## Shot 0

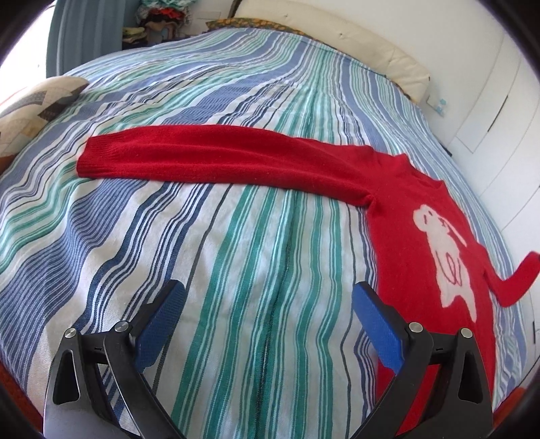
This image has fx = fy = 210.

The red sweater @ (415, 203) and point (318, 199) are 210mm apart.
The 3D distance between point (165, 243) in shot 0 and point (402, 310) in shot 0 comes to 207mm.
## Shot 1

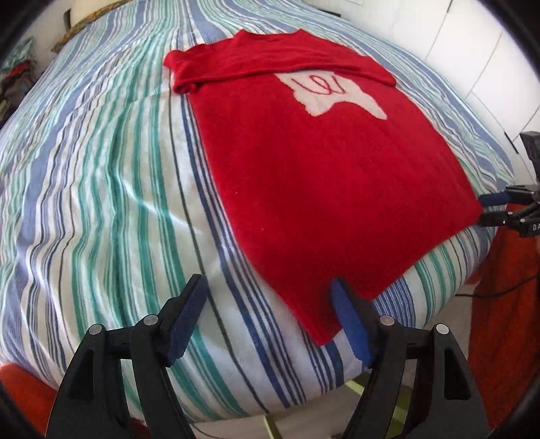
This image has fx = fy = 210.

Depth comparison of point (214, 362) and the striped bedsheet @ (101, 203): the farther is the striped bedsheet @ (101, 203).
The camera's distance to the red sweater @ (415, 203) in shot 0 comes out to 284mm.
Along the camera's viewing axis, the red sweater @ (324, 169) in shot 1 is 168mm out.
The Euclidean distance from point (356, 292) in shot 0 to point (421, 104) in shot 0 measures 2181mm.
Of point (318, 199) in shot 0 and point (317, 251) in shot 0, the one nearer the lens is point (317, 251) in shot 0.
